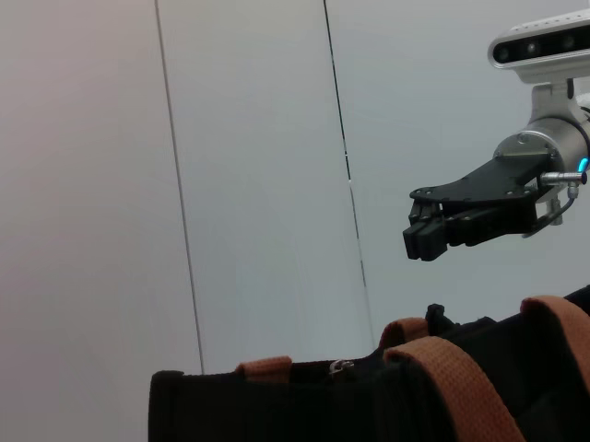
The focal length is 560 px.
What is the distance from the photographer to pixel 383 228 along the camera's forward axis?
3.225ft

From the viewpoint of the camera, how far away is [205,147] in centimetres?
78.2

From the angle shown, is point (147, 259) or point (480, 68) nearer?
point (147, 259)

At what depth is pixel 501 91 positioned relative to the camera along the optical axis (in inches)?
34.47

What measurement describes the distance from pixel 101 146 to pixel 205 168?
0.540ft

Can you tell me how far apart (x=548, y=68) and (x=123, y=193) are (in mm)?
456

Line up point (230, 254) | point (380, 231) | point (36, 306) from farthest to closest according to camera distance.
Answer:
point (380, 231) > point (230, 254) > point (36, 306)

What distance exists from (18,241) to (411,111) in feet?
2.13

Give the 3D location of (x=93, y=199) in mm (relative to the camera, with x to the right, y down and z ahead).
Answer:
(-214, -27, 621)

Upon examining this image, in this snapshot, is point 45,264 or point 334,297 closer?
point 45,264

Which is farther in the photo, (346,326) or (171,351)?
(346,326)

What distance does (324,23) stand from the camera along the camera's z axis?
1006 millimetres

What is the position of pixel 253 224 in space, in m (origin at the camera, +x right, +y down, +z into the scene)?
(-0.052, 0.001, 0.819)

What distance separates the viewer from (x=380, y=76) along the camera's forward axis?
0.97 meters

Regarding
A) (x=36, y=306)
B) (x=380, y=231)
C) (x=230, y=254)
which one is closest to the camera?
(x=36, y=306)

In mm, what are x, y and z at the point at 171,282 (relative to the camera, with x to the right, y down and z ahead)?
(-143, 72, 691)

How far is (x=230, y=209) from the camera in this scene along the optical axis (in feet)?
2.59

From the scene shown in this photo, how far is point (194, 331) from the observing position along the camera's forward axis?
2.340ft

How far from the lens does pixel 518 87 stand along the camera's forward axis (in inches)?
33.95

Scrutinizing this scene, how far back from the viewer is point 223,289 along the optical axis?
757 mm

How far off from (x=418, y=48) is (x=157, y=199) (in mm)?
522

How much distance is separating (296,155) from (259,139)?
0.08 meters

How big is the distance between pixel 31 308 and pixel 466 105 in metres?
0.69
